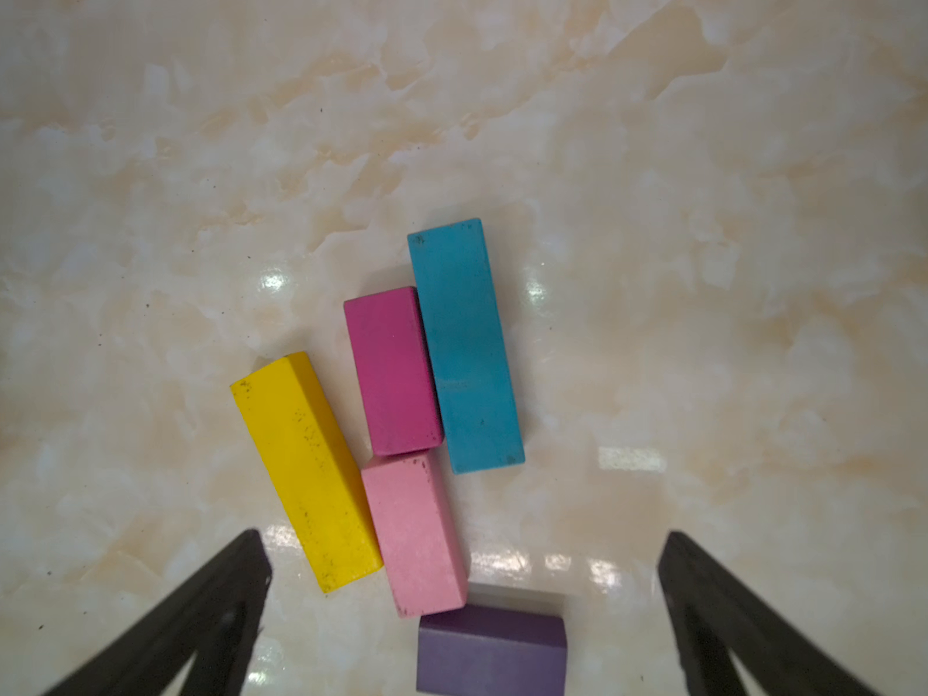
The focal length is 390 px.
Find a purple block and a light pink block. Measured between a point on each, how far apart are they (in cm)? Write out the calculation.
Purple block: at (490, 653), depth: about 15.7 cm
Light pink block: at (413, 535), depth: about 15.8 cm
Difference in the image plane: about 5.4 cm
Depth difference = 15.8 - 15.7 = 0.1 cm
Distance = sqrt(difference in the image plane^2 + depth difference^2) = sqrt(5.4^2 + 0.1^2) = 5.4 cm
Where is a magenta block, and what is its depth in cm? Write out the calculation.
Location: (392, 369)
Edge pixels: (358, 381), (430, 366)
Span in pixels = sqrt((430 - 358)^2 + (381 - 366)^2) = 74 px
Actual span: about 3.0 cm
Depth = focal length * actual span / span in pixels = 390 * 3.0 / 74 = 15.8 cm
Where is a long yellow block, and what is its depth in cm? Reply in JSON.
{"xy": [308, 468], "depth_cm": 16.2}
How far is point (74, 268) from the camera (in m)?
0.18
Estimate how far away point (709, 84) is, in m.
0.15
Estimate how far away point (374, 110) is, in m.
0.17
